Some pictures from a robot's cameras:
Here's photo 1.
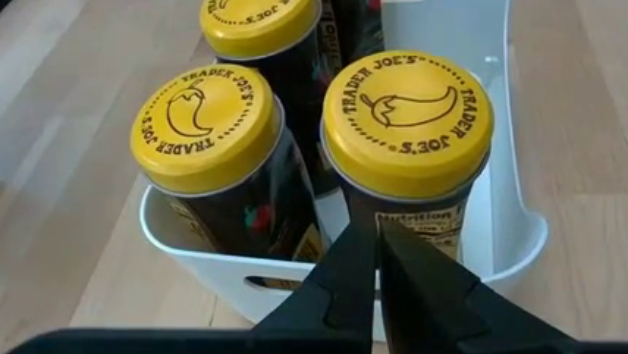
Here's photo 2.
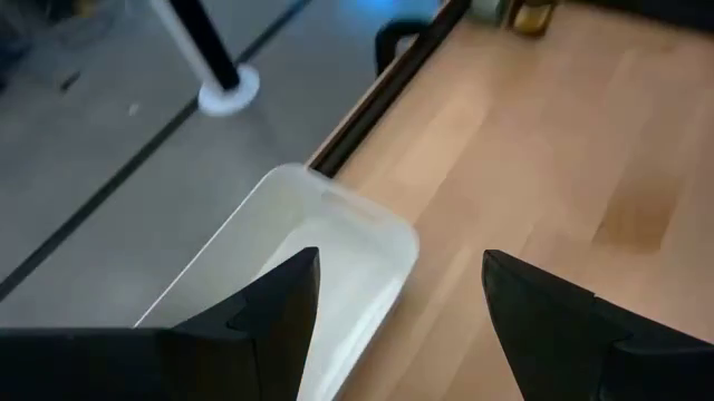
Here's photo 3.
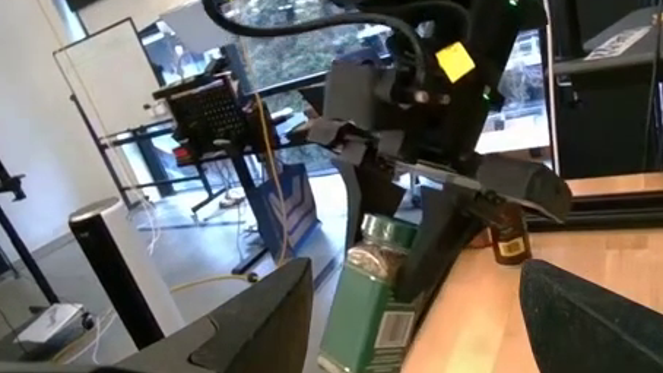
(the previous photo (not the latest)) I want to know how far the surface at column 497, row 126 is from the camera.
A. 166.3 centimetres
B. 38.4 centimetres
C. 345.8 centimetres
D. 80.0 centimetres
B. 38.4 centimetres
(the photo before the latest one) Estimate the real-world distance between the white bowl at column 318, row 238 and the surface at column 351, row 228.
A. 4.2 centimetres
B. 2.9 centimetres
A. 4.2 centimetres
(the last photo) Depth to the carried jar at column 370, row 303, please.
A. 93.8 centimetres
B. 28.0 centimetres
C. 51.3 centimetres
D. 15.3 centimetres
B. 28.0 centimetres
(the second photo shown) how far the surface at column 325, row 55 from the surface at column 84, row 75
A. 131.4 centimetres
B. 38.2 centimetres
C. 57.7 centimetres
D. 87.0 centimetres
A. 131.4 centimetres
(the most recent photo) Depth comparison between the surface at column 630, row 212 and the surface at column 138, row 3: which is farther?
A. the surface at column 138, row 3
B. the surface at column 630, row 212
A. the surface at column 138, row 3
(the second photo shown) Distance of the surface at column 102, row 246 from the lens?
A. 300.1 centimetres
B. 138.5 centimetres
B. 138.5 centimetres
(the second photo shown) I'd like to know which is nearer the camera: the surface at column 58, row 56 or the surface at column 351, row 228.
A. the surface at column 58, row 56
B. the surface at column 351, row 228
B. the surface at column 351, row 228
